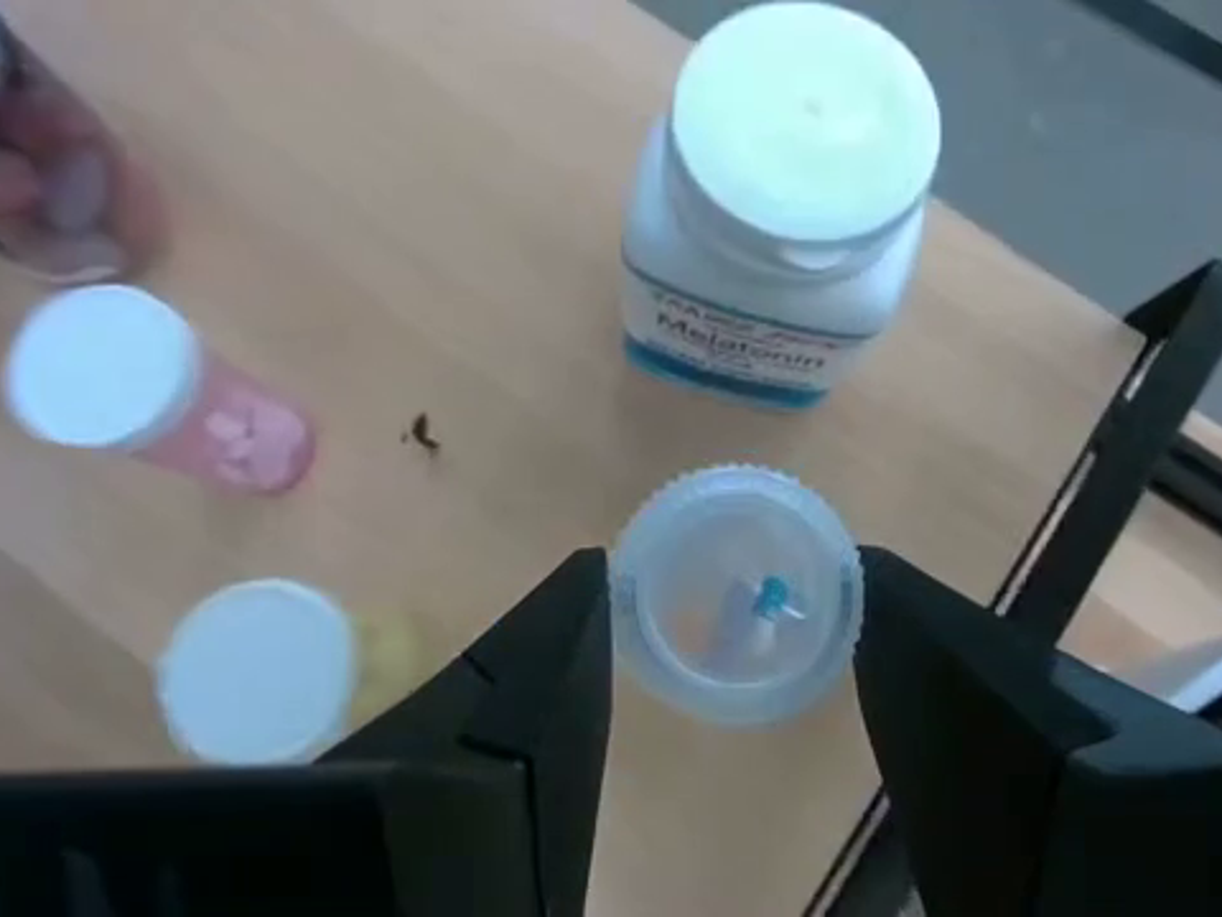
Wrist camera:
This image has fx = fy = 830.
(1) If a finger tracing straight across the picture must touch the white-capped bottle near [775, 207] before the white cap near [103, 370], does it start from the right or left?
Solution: right
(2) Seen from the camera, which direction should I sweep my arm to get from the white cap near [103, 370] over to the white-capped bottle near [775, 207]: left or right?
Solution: right
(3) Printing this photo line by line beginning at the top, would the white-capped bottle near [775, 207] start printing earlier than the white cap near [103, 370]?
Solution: yes
